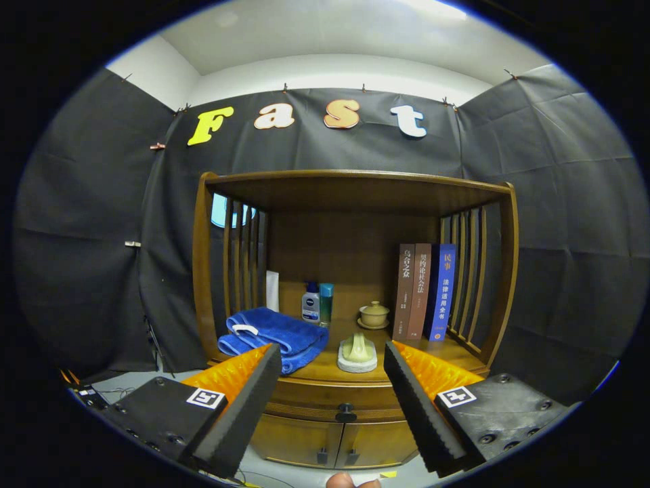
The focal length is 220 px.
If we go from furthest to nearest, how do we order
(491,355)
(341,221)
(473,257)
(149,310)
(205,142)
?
(205,142) → (149,310) → (341,221) → (473,257) → (491,355)

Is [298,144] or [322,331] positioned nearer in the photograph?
[322,331]

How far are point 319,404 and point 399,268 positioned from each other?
37.4cm

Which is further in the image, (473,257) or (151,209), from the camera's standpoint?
(151,209)

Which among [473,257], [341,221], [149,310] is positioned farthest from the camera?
[149,310]

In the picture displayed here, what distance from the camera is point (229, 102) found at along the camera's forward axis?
3.565ft

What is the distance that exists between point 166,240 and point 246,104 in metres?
1.068

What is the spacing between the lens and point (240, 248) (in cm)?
49.0

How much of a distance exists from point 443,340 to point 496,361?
2.145ft

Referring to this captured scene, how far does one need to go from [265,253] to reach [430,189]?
0.488 m

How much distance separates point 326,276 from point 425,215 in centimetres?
37.1

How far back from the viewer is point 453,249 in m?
0.446

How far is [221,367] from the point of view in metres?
0.093

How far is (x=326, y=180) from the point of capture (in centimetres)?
34.6

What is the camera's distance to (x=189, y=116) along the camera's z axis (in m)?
1.067

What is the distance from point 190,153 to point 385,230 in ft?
3.967

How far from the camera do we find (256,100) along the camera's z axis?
3.580ft

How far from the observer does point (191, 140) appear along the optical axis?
1.050 m

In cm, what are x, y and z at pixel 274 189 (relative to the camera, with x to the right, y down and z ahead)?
(-9.6, -11.8, 40.0)

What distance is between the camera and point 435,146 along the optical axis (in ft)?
3.493

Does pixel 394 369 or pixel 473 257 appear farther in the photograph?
pixel 473 257

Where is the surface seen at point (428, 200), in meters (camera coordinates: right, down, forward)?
(0.220, -0.109, 0.428)

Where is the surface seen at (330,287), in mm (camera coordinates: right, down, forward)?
(13, 130, 565)
